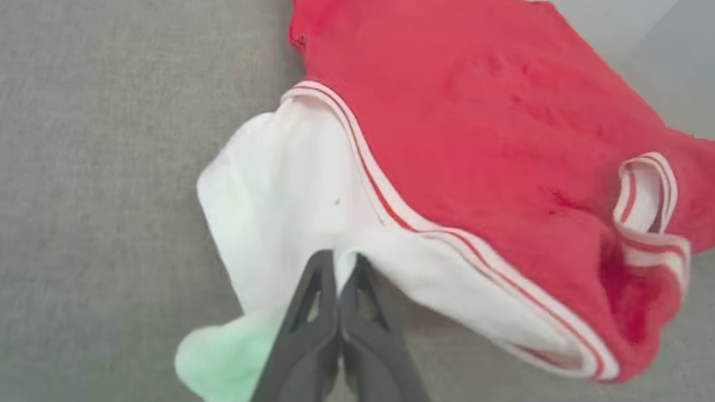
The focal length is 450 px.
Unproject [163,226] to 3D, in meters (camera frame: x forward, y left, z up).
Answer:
(0.188, 0.083, -0.011)

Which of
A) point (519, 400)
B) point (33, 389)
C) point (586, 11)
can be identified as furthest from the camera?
point (586, 11)

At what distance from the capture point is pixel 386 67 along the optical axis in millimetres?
243

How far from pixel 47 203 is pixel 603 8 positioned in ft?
2.44

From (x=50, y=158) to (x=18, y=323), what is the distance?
0.07 m

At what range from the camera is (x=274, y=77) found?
0.26m

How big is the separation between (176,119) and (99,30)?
0.08 m

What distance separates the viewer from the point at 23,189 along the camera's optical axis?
0.18m

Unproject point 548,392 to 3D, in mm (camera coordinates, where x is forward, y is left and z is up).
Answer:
(205, -87, -87)

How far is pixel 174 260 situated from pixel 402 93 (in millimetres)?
139

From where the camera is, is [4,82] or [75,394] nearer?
[75,394]

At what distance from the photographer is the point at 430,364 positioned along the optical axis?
7.62 inches

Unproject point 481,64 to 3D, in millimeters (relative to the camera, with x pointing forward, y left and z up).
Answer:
(281, -79, 87)

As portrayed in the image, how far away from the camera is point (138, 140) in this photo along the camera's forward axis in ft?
0.68

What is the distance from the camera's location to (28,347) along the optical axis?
153mm

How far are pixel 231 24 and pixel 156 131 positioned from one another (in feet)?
0.34

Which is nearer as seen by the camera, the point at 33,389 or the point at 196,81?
the point at 33,389

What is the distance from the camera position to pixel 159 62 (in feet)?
0.79

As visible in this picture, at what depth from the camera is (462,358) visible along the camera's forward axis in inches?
7.86

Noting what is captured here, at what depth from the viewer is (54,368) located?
152mm

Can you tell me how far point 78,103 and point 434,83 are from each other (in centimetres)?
18.7

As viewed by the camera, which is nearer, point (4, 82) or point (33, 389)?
point (33, 389)

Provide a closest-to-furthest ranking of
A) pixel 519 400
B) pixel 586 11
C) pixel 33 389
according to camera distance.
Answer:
pixel 33 389
pixel 519 400
pixel 586 11
